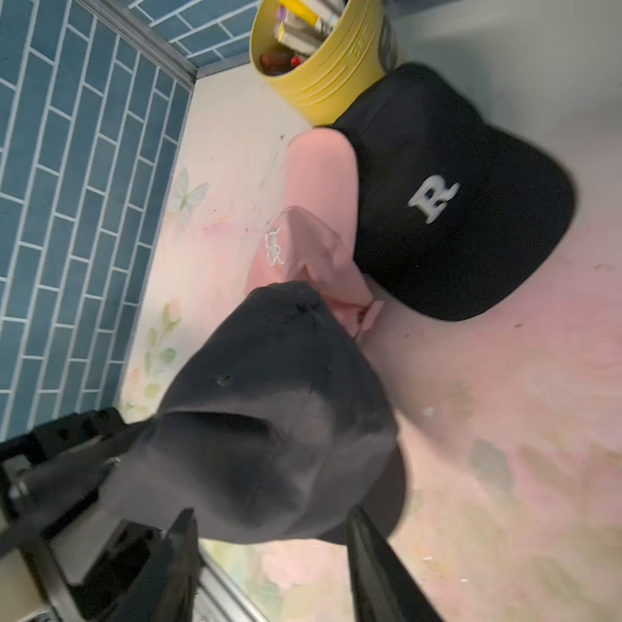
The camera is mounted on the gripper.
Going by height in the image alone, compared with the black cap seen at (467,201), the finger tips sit lower.
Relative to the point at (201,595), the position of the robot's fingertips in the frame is higher.
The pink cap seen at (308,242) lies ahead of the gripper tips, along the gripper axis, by 26.3 centimetres.
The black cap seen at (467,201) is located 32.5 centimetres from the end effector's fingertips.
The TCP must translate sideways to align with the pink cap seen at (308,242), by 4.0 centimetres to the right.
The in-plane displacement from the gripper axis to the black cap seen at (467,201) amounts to 18.2 centimetres to the right and 3.8 centimetres up.
